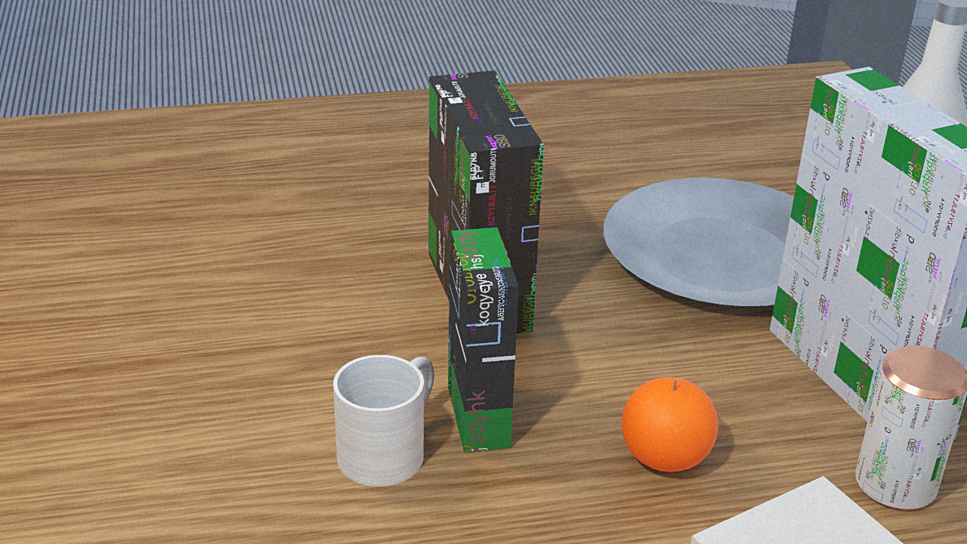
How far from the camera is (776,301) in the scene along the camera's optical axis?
4.033 ft

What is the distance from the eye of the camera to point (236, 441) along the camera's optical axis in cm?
109.5

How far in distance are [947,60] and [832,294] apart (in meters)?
0.244

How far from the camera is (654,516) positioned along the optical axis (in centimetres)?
103.4

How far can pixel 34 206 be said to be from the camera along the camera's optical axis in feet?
4.614

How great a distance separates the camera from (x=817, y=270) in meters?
1.158

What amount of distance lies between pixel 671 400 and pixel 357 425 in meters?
0.252

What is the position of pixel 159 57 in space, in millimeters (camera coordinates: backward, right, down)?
(-3258, -815, -540)

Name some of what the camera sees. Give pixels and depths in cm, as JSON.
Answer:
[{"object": "box", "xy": [484, 175], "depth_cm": 112.8}, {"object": "can", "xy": [911, 427], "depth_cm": 99.8}]

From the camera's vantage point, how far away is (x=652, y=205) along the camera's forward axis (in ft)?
4.644

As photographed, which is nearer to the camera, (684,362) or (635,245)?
(684,362)

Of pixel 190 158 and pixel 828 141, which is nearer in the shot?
pixel 828 141

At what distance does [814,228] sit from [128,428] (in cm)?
62.1

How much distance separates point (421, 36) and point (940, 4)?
2.350 metres

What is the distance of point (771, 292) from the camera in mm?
1291

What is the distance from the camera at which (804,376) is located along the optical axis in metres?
1.191

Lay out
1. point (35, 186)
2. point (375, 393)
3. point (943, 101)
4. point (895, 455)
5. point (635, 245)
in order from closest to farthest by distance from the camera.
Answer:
1. point (895, 455)
2. point (375, 393)
3. point (943, 101)
4. point (635, 245)
5. point (35, 186)

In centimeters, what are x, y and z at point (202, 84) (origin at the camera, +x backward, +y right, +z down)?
(-313.4, -67.8, -45.4)
